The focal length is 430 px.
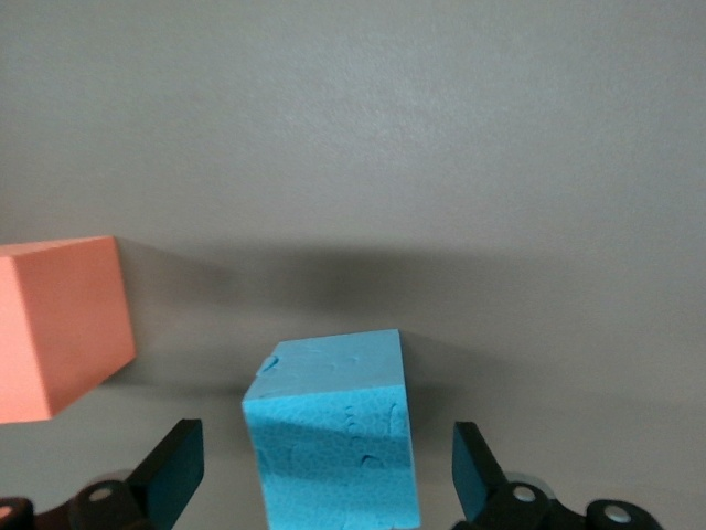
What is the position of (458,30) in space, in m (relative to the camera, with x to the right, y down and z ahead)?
(0.043, -0.101, 0.180)

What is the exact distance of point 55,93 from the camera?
0.190 meters

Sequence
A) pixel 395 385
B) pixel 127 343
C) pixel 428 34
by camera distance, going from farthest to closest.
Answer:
pixel 127 343
pixel 428 34
pixel 395 385

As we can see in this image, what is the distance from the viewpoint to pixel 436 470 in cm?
22.0

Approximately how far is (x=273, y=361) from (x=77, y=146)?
13.3 cm

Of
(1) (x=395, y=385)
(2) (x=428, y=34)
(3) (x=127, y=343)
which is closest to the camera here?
(1) (x=395, y=385)

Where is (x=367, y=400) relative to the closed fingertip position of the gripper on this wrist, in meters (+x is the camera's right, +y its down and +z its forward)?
(0.014, -0.018, -0.018)

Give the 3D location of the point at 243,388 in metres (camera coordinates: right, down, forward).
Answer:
(-0.057, 0.060, 0.215)

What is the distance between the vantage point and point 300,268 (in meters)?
0.202

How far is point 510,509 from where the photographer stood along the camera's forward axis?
0.325 ft

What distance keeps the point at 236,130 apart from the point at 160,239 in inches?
2.46

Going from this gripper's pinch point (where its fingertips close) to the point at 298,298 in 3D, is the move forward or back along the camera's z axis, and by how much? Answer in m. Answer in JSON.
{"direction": "forward", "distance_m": 0.041}

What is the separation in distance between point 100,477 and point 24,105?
0.189 m

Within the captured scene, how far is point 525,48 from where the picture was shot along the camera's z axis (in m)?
0.180

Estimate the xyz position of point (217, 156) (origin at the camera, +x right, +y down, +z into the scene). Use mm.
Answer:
(-63, -51, 193)

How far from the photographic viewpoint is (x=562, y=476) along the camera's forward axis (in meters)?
0.219

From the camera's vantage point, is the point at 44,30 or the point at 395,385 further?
the point at 44,30

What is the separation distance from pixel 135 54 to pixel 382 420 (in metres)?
0.185

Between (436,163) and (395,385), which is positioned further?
(436,163)

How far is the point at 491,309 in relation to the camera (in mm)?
203

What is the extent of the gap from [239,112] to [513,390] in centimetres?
18.4

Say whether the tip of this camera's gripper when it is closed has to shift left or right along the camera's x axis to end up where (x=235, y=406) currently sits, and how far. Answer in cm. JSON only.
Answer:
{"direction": "left", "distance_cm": 5.1}

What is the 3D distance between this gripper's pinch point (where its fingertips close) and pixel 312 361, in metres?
0.029

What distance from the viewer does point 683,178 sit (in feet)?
0.619

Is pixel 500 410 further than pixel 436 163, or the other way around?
pixel 500 410

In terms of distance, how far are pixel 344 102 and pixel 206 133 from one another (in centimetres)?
6.3

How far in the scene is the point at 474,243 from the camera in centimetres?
19.7
